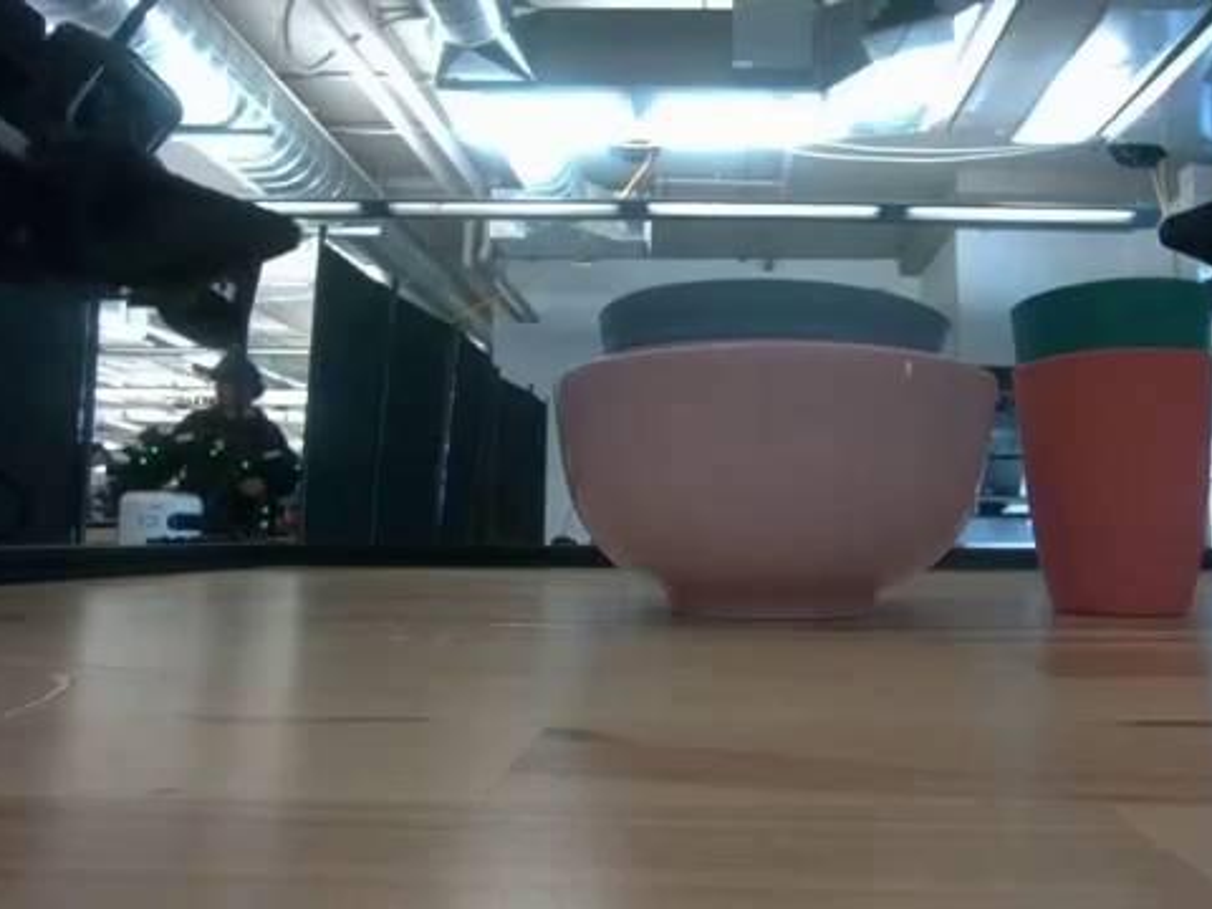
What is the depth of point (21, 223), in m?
0.34
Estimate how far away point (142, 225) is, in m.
0.35
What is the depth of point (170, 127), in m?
0.40
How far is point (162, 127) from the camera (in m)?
0.40
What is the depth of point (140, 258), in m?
0.34
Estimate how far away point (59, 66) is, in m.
0.36
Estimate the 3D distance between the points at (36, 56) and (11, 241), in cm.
8.7
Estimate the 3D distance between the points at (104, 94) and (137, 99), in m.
0.02
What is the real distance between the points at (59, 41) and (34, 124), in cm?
4.5
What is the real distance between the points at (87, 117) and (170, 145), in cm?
5.1
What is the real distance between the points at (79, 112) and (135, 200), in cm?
5.2
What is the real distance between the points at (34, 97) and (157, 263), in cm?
8.9
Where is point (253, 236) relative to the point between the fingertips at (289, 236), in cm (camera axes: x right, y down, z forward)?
-1.1, 0.2, -0.7
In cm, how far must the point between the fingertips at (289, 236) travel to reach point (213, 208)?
3.1
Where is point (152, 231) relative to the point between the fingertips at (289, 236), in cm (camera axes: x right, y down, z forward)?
-4.9, 0.2, -1.6
